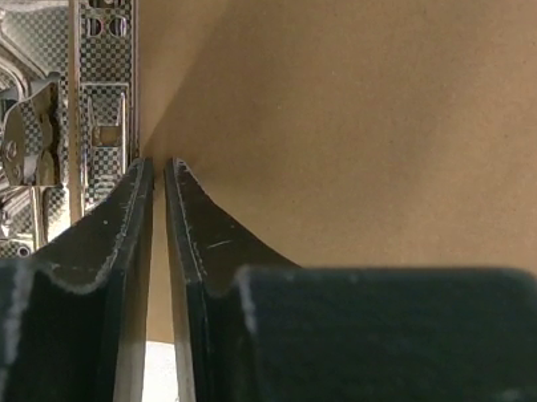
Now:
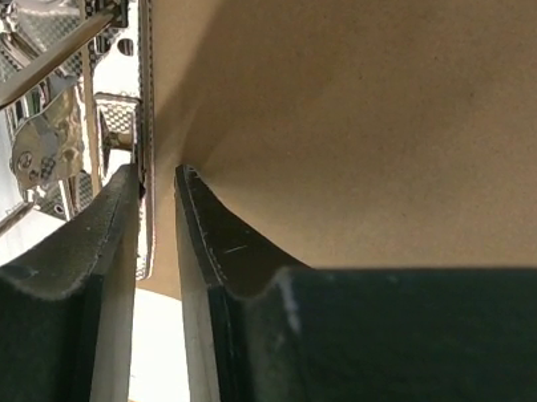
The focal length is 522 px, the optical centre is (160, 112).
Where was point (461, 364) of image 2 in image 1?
on the gripper
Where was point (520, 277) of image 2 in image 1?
on the gripper
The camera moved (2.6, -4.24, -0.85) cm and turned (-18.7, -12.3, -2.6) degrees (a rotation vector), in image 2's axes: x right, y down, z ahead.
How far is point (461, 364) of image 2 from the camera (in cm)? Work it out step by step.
In image 1: it moves with the camera, so can't triangulate
Estimated depth ≈ 3.0 cm
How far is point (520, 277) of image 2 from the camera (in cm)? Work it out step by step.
In image 1: it moves with the camera, so can't triangulate
Estimated depth ≈ 3.3 cm
